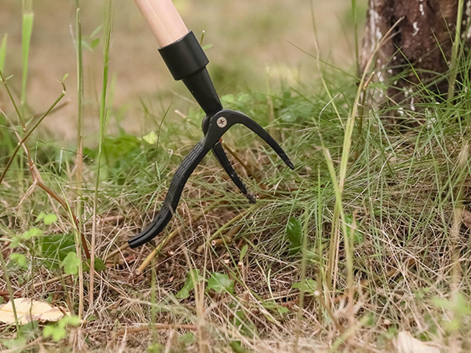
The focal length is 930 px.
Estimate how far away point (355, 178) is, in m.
0.852
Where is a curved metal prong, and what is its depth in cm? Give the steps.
Location: (172, 195)
Endpoints: (132, 248), (206, 140)
Apparent size = sqrt((206 - 132)^2 + (248 - 140)^2) = 131 px
Physical size ≈ 11.4 cm
Depth = focal length * physical size / apparent size = 930 * 11.4 / 131 = 80.9 cm
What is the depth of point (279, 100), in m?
1.023
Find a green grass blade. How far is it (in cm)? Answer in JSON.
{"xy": [26, 39], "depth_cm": 97.0}
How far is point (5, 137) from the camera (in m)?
1.098
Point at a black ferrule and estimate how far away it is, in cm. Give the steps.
Location: (192, 71)
Endpoints: (176, 41), (215, 112)
Apparent size = sqrt((215 - 176)^2 + (112 - 41)^2) = 81 px
Physical size ≈ 7.0 cm
Depth = focal length * physical size / apparent size = 930 * 7.0 / 81 = 80.4 cm
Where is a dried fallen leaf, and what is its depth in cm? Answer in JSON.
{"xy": [26, 311], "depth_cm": 78.3}
